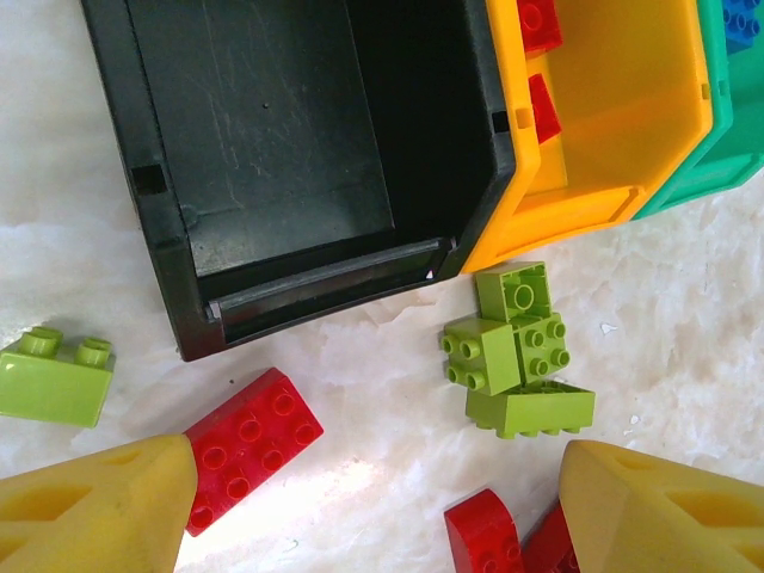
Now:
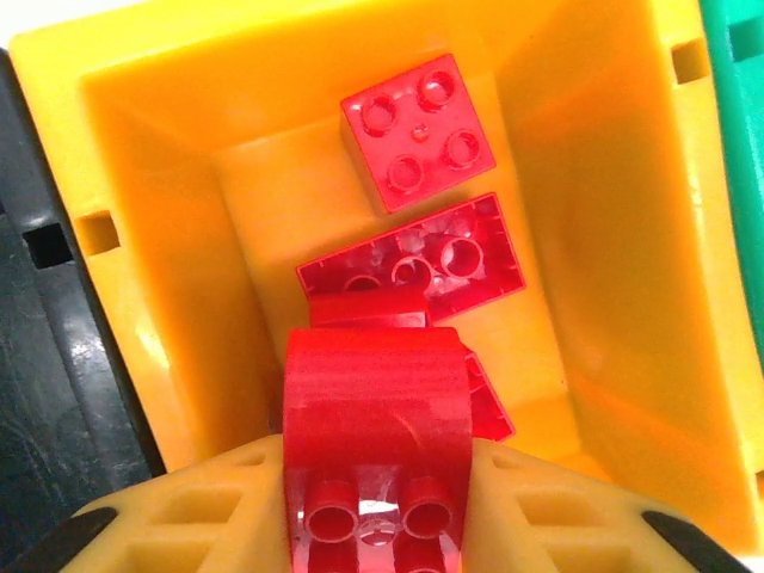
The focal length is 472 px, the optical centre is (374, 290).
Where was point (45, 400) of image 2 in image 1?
[233, 71]
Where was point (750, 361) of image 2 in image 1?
[699, 28]
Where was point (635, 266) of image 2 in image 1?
[640, 0]
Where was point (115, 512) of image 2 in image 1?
on the gripper
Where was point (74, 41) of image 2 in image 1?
out of view
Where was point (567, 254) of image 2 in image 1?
[579, 31]
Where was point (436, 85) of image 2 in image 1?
out of view
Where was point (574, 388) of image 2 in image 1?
[569, 135]
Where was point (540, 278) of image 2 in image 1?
[548, 65]
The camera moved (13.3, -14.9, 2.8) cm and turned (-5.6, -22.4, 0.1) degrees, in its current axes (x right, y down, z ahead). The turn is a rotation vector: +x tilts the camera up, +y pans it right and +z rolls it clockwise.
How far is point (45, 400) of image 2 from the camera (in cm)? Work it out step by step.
Same point in image 1: (233, 71)
Lens distortion: small
Corrected for the turn = (233, 71) rotated by (5.6, 22.4, -0.1) degrees = (419, 22)
Disparity in y = 22 − 400 = -378 px
Pixels from centre = 22 − 290 = -268 px
Depth = (focal length × move down − pixels from centre × move ahead) ÷ disparity = (472 × (-14.9) − (-268) × 2.8) ÷ (-378) = (-7032.8 − (-750.4)) ÷ (-378) = -6282.4 ÷ (-378) = 16.6 cm
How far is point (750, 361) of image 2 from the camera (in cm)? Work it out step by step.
Same point in image 1: (699, 28)
Lens distortion: small
Corrected for the turn = (699, 28) rotated by (5.6, 22.4, -0.1) degrees = (1158, -206)
Disparity in y = -206 − 361 = -567 px
Pixels from centre = -206 − 290 = -496 px
Depth = (focal length × move down − pixels from centre × move ahead) ÷ disparity = (472 × (-14.9) − (-496) × 2.8) ÷ (-567) = (-7032.8 − (-1388.8)) ÷ (-567) = -5644 ÷ (-567) = 10.0 cm
